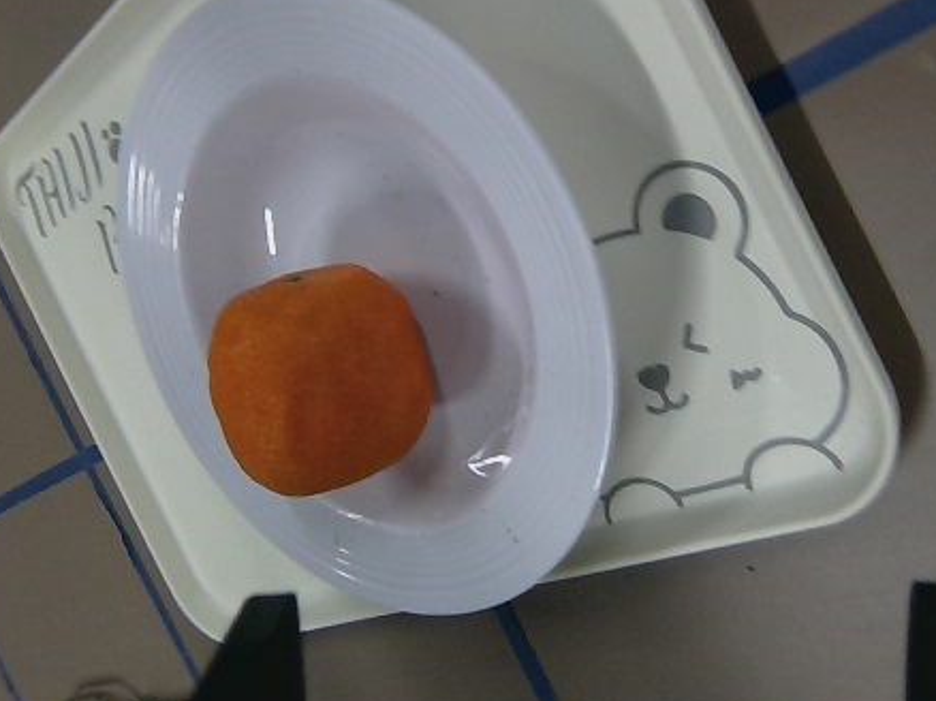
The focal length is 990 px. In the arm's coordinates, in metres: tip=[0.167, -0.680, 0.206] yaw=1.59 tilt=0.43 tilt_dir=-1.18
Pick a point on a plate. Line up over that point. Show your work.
Plate: at (313, 129)
Where the gripper would land: (755, 346)
Error right in the picture ≈ -0.147 m
Error up in the picture ≈ 0.058 m
Picture right, in the arm's axes = (cos(yaw), sin(yaw)) = (cos(1.59), sin(1.59)) = (-0.019, 1.000)
Picture up, in the arm's axes = (-sin(yaw), cos(yaw)) = (-1.000, -0.019)
Move = error right * picture right + error up * picture up = -0.147 * (-0.019, 1.000) + 0.058 * (-1.000, -0.019) = (-0.055, -0.148) m
Goal = tip + move = (0.167, -0.680) + (-0.055, -0.148) = (0.112, -0.828) m
Length of the move = sqrt((-0.055)^2 + (-0.148)^2) = 0.158 m
Already lined up (within 0.02 m)? 0.158 >= 0.02, so no
